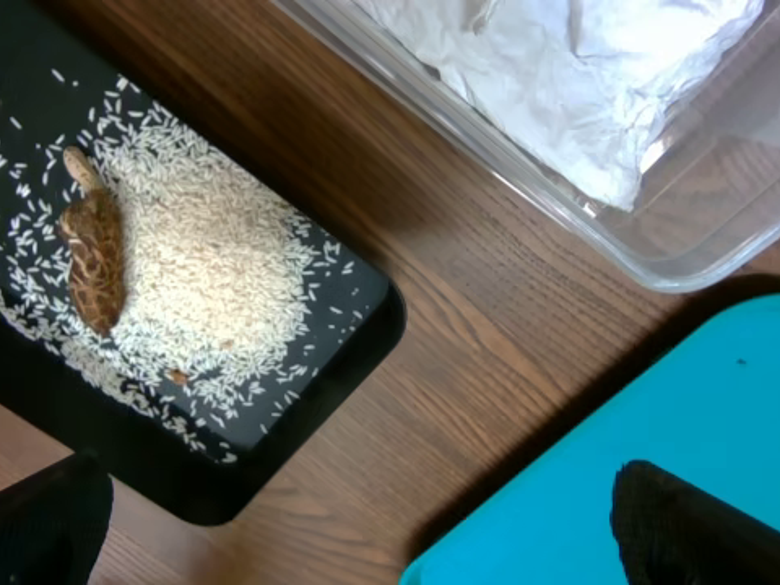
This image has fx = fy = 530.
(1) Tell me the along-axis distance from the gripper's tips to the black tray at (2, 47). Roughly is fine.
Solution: Roughly 20 cm.
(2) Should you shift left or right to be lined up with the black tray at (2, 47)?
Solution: Left.
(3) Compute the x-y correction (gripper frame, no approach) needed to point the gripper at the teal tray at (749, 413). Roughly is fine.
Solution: Right by 21 cm, down by 11 cm.
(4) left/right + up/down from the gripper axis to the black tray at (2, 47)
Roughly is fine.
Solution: Left by 17 cm, up by 7 cm.
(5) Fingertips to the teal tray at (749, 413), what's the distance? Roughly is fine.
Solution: Roughly 28 cm.
